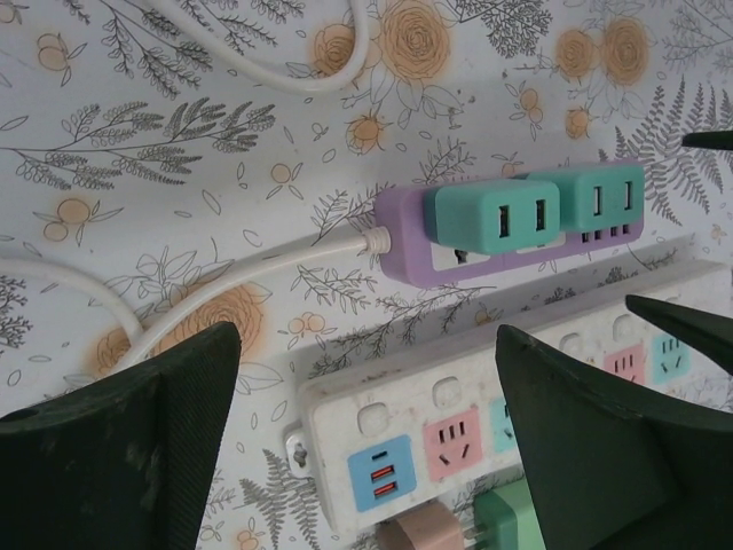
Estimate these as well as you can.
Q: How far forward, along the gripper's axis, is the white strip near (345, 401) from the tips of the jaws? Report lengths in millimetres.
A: 10 millimetres.
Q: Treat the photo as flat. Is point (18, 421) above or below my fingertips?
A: Below.
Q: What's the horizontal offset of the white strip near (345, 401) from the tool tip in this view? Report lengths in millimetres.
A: Left by 9 millimetres.
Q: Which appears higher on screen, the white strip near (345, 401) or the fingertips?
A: The fingertips.
